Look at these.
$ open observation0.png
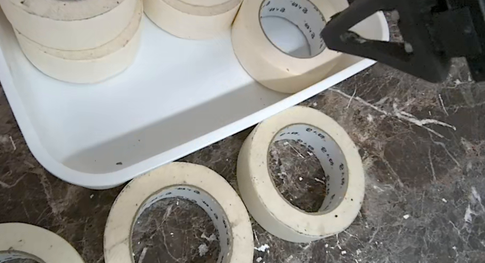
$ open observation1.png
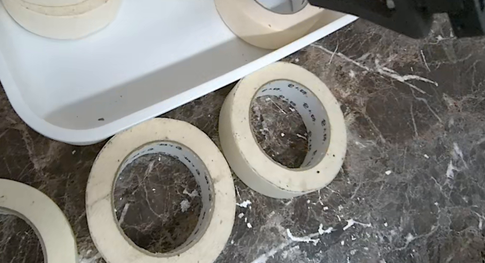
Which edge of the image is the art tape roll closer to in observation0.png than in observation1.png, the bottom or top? Bottom.
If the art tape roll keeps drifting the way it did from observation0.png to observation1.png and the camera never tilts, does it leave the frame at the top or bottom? Top.
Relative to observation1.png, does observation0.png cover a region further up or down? Up.
